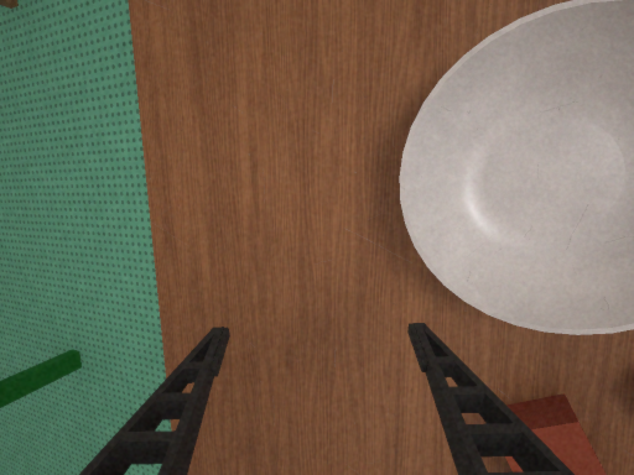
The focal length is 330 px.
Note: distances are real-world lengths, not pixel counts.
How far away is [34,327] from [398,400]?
95.49 inches

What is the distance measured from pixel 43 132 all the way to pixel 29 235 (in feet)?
1.92

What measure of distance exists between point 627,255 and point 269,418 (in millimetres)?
314

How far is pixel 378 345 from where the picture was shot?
272 millimetres

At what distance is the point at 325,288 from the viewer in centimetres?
28.2

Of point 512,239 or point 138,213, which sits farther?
point 138,213

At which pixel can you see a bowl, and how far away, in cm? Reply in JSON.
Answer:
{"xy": [533, 172], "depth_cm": 20.8}

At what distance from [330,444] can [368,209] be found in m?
0.22

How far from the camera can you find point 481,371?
0.799ft

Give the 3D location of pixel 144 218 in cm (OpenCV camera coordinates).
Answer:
(-75.4, -8.4, 145.3)

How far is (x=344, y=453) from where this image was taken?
30.1 cm

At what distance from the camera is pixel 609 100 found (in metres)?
0.19

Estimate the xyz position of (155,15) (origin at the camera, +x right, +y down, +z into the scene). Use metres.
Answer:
(-0.148, -0.204, 0.306)

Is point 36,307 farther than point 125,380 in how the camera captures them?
Yes

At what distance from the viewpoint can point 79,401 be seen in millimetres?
1877

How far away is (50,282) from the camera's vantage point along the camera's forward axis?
5.926ft

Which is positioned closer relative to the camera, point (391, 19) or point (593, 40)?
point (593, 40)

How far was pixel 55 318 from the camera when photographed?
184.2 cm
